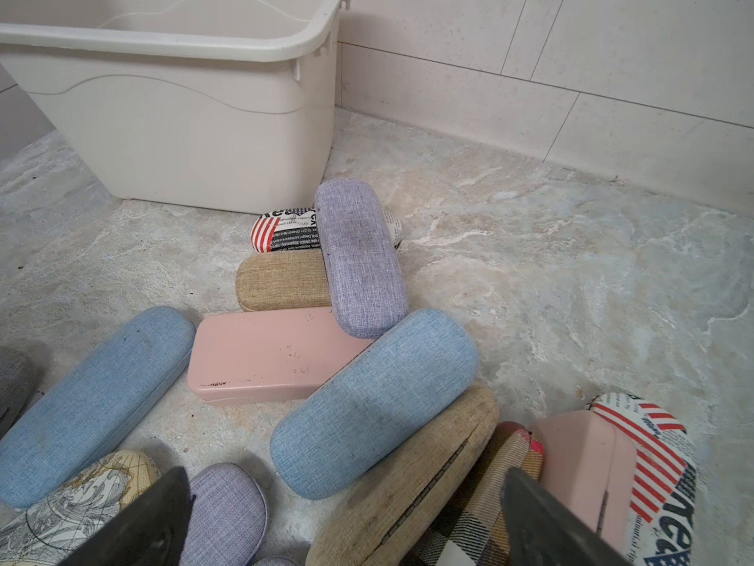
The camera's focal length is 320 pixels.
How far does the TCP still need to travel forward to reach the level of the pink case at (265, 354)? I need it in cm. 15.3 cm
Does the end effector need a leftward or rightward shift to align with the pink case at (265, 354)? Left
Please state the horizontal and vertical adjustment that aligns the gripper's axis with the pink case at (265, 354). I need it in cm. 6.4 cm left / 6.7 cm down
